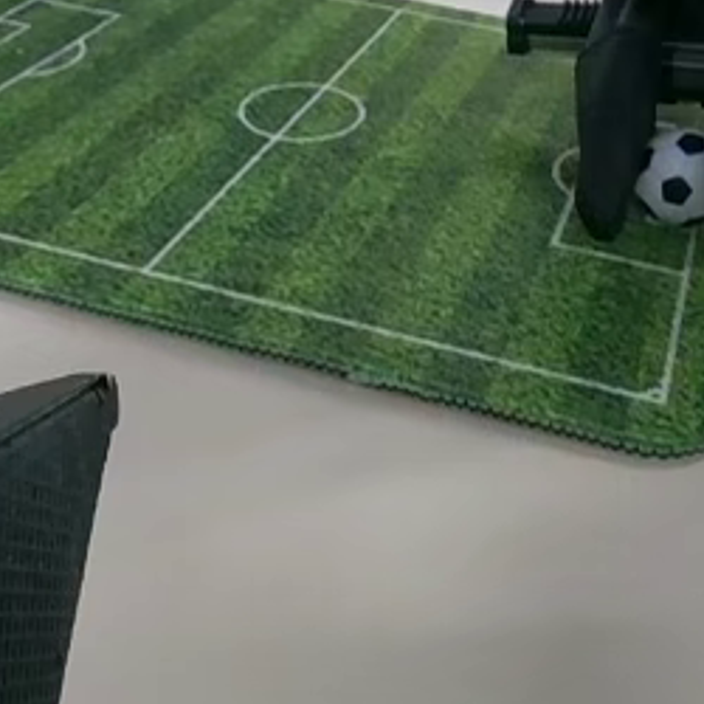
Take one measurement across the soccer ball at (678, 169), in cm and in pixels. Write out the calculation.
True size: about 2.2 cm
Opposite edges: (670, 224), (685, 130)
Size in pixels = sqrt((685 - 670)^2 + (224 - 130)^2) = 95 px
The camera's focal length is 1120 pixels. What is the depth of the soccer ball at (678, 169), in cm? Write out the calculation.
Depth = focal length * true size / size in pixels = 1120 * 2.2 / 95 = 25.9 cm
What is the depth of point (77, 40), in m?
0.322
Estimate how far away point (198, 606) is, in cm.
15.9
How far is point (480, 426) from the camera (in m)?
0.197
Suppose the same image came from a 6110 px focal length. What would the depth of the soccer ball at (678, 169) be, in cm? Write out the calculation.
Depth = focal length * true size / size in pixels = 6110 * 2.2 / 95 = 141.5 cm
